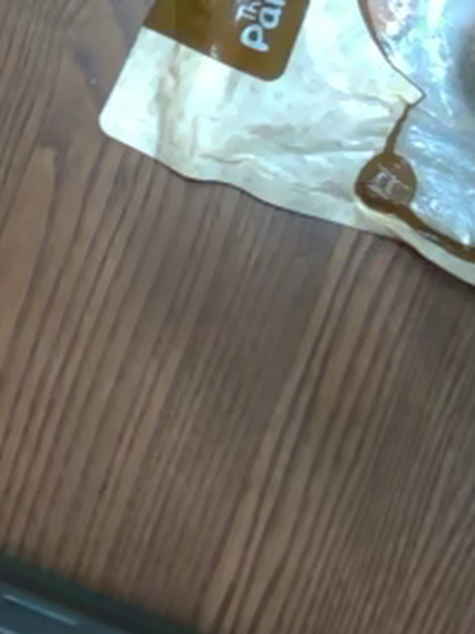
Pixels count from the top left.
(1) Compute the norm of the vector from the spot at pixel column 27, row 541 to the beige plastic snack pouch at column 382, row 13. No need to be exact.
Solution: The distance is about 24 centimeters.
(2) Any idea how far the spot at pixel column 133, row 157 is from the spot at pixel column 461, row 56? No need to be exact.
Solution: 13 centimeters or so.
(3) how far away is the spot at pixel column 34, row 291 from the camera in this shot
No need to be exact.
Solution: I'd estimate 31 centimeters.
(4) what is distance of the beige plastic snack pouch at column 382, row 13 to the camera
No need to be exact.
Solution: The beige plastic snack pouch at column 382, row 13 sits about 26 centimeters away.
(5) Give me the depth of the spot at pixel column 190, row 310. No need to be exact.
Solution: I'd estimate 30 centimeters.
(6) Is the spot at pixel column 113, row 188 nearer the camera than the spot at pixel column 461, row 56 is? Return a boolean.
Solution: False
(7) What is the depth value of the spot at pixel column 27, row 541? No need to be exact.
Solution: Roughly 32 centimeters.
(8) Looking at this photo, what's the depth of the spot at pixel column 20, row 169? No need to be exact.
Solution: 30 centimeters.
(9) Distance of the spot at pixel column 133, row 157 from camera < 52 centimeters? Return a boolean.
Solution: True
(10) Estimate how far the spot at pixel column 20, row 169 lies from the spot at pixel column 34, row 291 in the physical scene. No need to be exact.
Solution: I'd say 5 centimeters.
